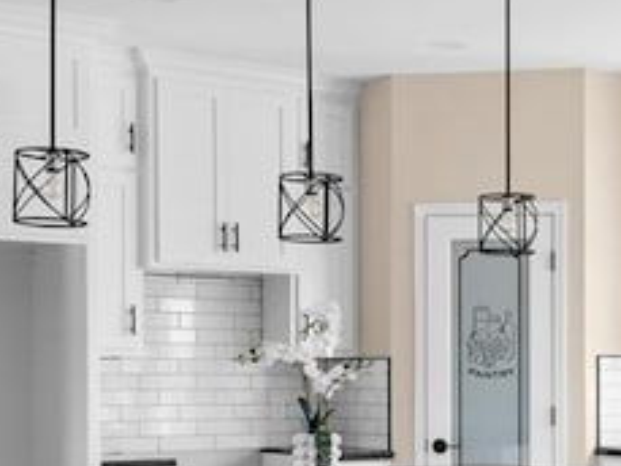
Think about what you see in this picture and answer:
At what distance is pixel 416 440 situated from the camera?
23.4 ft

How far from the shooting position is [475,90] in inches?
287

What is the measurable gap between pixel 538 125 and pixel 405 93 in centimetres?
70

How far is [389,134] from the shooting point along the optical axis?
736cm

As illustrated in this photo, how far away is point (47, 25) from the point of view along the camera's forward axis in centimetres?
623

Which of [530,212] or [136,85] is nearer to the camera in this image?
[530,212]

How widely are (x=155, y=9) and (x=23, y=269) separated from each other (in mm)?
1467

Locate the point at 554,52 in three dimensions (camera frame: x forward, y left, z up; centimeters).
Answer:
(682, -117, 86)

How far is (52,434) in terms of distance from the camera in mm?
6538

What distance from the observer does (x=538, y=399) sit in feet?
23.2

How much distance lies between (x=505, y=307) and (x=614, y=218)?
2.36 ft

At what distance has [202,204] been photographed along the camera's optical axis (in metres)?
6.98

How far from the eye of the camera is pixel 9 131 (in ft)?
20.3

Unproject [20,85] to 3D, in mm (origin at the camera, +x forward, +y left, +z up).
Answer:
(6232, 1223, 618)

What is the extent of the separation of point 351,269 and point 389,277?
0.99 ft

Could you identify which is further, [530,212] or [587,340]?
[587,340]

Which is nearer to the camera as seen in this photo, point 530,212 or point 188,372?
point 530,212

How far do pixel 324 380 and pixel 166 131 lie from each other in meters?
2.69

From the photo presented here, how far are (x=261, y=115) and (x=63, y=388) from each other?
5.65 feet

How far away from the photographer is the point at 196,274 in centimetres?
726

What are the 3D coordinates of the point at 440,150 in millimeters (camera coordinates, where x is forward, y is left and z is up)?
(7312, -671, 423)
